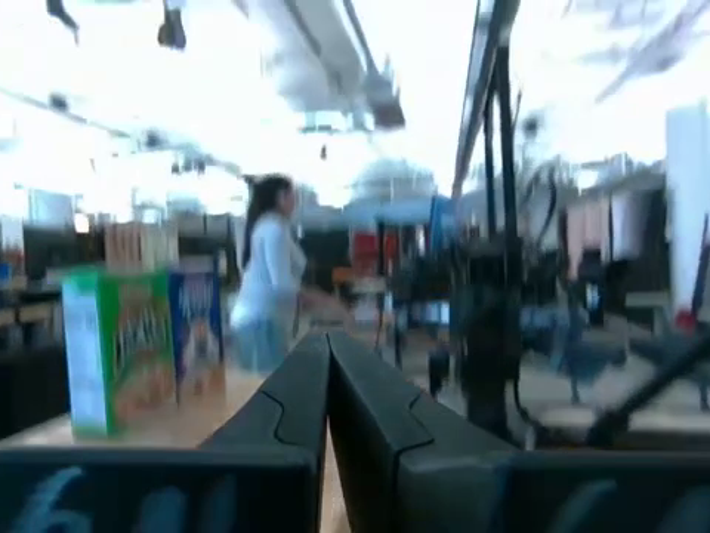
Q1. Quick check: is the green cereal box at (117, 320) too wide for fingers that open to 10 cm?
[A] No [B] Yes
A1. [A]

Q2. Along the camera's axes, how far is it from the green cereal box at (117, 320) to the blue cereal box at (197, 342) in each of left/right, up/down and forward/back?
[A] left: 4.2 cm; up: 3.0 cm; forward: 9.2 cm [B] right: 4.2 cm; up: 3.0 cm; forward: 9.2 cm [C] left: 4.2 cm; down: 3.0 cm; forward: 9.2 cm [D] right: 4.2 cm; down: 3.0 cm; forward: 9.2 cm
A2. [D]

